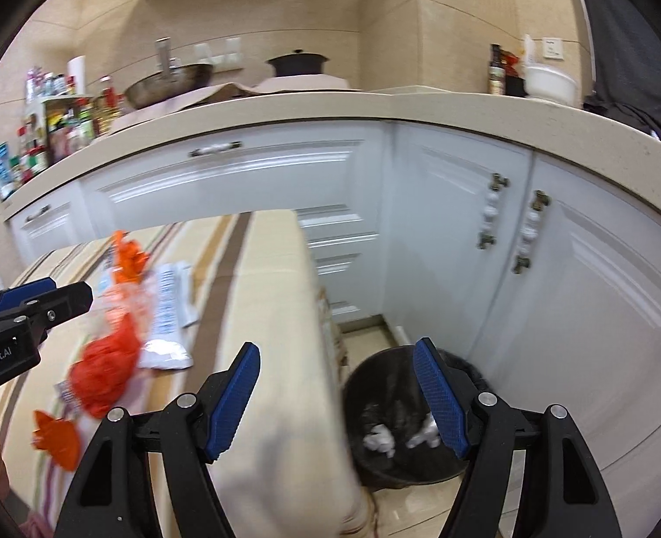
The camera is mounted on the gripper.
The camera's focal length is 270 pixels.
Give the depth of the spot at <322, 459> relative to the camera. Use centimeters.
13.1 centimeters
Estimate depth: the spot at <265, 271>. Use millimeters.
297 millimeters
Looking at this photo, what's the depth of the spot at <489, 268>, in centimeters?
37.4 centimeters
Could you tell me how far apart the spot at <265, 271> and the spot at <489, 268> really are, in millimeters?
336 millimeters
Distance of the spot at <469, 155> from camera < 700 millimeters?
yes
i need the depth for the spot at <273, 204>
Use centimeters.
61.4 centimeters
